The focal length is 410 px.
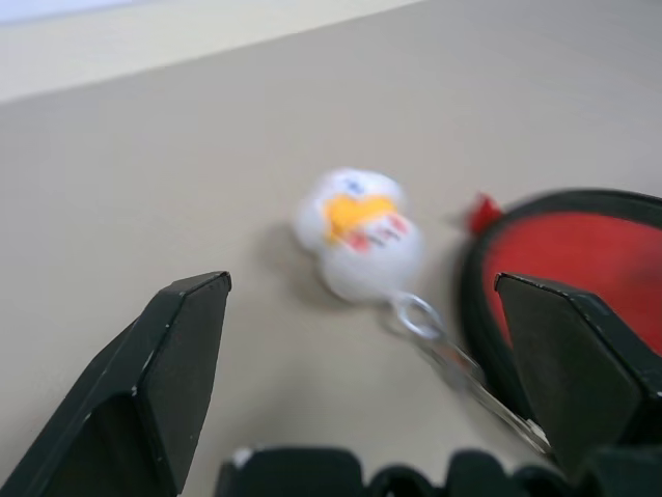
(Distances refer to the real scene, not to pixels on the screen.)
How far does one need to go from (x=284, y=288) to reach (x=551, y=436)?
0.149 meters

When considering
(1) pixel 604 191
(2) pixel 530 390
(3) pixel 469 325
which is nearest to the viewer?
(2) pixel 530 390

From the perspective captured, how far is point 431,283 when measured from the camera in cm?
21.4

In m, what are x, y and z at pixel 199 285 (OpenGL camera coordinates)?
(-0.027, -0.008, -0.085)

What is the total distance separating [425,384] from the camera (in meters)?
0.176

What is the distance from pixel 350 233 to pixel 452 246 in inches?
3.04

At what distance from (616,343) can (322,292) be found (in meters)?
0.153

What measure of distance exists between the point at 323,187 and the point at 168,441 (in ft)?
0.503

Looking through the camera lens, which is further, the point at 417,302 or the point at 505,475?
the point at 417,302

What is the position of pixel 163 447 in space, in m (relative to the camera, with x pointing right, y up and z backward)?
(-0.027, -0.032, -0.064)

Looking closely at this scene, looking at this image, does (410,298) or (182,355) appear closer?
(182,355)

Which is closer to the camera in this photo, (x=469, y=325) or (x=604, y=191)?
(x=469, y=325)

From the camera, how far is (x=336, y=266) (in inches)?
7.32

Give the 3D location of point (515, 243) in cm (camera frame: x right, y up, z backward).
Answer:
(9.6, 0.3, -21.3)

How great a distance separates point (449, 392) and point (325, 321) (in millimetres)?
64

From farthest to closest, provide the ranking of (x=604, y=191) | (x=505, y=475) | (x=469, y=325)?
(x=604, y=191), (x=469, y=325), (x=505, y=475)

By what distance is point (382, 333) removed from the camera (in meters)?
0.194

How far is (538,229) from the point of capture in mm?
222

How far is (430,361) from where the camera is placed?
0.184 metres

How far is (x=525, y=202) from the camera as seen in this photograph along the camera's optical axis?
235 millimetres

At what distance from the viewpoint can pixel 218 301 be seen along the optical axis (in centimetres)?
9.5

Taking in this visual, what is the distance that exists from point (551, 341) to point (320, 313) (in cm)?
13.1

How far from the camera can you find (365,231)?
0.183 m
